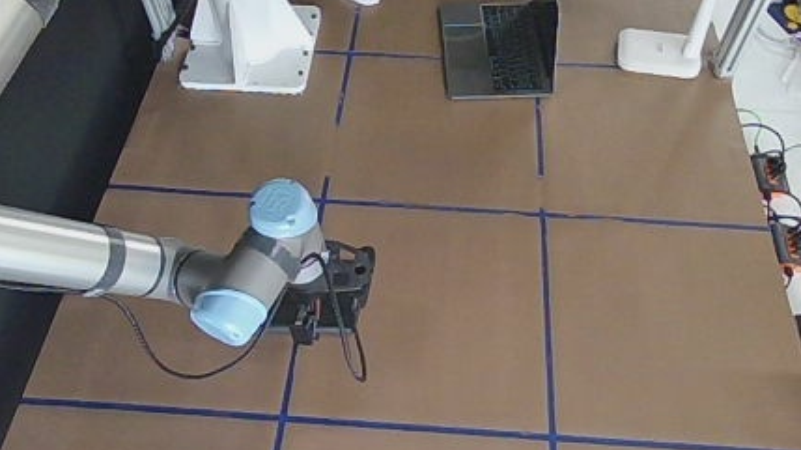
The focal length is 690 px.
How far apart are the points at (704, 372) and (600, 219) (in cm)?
31.3
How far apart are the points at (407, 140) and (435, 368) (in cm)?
47.5
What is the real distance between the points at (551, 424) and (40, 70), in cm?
101.5
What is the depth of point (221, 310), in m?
0.763
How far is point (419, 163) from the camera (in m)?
1.309
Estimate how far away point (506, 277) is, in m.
1.164
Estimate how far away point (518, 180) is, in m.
1.287
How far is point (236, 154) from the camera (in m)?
1.322
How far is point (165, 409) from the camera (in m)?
1.032
